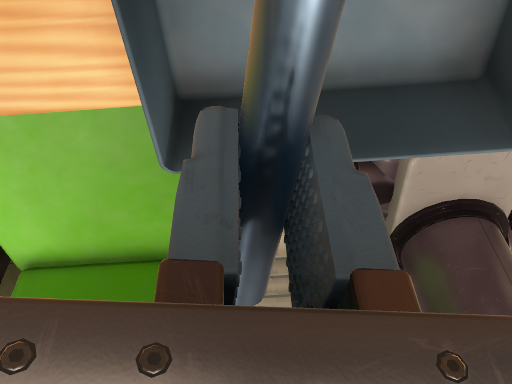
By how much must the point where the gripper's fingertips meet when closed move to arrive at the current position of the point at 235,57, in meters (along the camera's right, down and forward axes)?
(-0.016, -0.081, 0.162)

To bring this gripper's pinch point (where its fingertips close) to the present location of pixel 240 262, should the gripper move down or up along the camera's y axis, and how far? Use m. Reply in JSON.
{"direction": "down", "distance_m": 0.022}

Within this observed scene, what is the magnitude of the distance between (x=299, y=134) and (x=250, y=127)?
0.012 meters

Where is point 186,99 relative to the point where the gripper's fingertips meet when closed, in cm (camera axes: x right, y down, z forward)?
(-5.1, -5.7, 18.0)

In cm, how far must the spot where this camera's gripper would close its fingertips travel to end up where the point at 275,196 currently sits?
1.7

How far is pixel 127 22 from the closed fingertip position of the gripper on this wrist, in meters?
0.116

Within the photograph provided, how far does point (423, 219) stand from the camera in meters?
0.695

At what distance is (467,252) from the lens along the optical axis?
2.072 ft

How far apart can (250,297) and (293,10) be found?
4.00 inches

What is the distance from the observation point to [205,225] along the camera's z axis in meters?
0.086

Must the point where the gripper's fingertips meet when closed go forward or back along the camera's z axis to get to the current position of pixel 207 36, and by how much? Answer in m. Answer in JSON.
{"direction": "forward", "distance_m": 0.151}

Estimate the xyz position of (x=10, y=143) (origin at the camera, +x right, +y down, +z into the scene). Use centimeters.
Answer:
(-39.3, -7.8, 70.6)

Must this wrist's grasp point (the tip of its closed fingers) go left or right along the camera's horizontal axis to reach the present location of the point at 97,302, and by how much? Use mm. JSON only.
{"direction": "left", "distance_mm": 25}

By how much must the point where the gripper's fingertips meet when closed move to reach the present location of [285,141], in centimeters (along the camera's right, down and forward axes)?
(0.5, -0.3, -2.7)

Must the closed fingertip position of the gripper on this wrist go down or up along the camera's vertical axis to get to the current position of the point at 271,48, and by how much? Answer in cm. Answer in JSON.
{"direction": "up", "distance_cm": 2.0}

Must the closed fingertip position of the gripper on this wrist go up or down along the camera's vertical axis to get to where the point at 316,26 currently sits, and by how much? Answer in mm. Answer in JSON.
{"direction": "up", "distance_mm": 23}

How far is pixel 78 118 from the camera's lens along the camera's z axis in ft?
2.219

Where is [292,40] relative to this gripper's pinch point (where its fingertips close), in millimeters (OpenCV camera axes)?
(5, -21, -45)

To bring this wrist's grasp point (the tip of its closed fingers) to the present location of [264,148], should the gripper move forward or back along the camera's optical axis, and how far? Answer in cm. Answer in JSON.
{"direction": "back", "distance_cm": 2.5}
